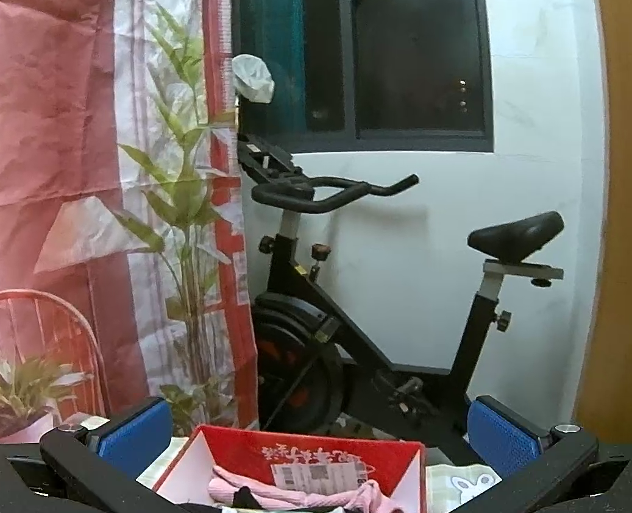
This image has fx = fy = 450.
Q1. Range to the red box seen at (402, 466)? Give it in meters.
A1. Looks like 0.54 m.

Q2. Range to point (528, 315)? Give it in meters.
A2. Looks like 1.32 m.

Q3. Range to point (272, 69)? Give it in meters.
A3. Looks like 1.81 m.

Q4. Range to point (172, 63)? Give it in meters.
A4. Looks like 0.97 m.

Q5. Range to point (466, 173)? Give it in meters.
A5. Looks like 1.35 m.

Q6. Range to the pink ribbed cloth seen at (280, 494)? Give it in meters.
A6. Looks like 0.54 m.

